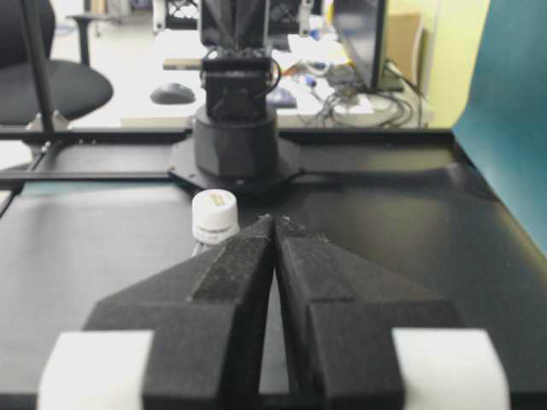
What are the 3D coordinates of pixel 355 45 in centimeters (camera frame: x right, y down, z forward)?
(20.6, -40.1, 133.1)

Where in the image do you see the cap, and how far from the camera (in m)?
(214, 216), 0.368 m

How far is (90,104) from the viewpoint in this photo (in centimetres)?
213.9

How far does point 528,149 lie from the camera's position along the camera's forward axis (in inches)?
29.63

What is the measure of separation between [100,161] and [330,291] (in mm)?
863

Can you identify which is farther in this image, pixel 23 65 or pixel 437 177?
pixel 23 65

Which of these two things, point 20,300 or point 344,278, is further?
point 20,300

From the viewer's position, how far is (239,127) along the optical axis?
0.752 m

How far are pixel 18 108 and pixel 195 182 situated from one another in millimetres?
1322

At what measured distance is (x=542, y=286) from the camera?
2.022 feet

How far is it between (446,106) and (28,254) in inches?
70.62

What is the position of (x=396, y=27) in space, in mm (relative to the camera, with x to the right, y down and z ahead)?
(502, -737, 2207)

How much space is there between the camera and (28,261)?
649mm

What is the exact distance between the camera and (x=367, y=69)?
1220 millimetres

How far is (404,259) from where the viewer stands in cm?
66.1

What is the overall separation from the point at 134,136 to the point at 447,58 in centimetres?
149.5

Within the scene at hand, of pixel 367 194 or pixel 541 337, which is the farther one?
pixel 367 194

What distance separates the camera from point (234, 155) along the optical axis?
30.54 inches
